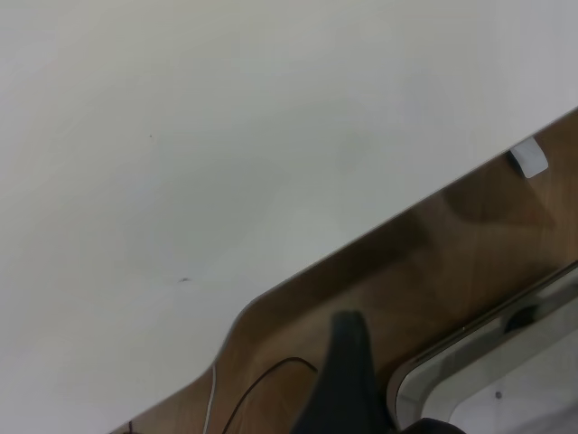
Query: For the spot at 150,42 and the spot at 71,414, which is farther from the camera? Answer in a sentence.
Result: My answer is the spot at 150,42.
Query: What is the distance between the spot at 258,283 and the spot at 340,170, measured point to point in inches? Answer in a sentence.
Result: They're about 3.9 in apart.
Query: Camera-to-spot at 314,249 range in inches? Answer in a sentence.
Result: It's 14.7 in away.
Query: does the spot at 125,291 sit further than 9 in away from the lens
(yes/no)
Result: yes
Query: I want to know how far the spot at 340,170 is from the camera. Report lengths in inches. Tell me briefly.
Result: About 15.4 in.
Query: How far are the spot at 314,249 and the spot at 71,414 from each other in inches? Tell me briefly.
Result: roughly 7.3 in
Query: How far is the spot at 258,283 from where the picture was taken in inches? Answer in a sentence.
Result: That's 14.4 in.
